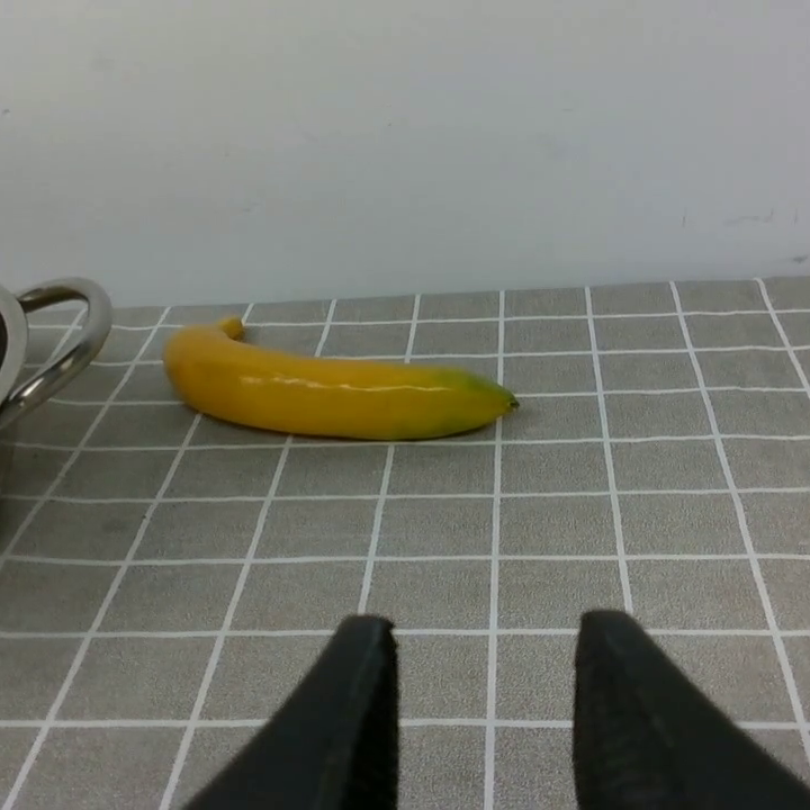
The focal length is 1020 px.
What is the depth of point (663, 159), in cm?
54.5
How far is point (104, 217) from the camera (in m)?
0.579
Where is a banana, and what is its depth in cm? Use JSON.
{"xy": [270, 389], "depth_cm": 45.5}
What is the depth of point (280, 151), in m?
0.550
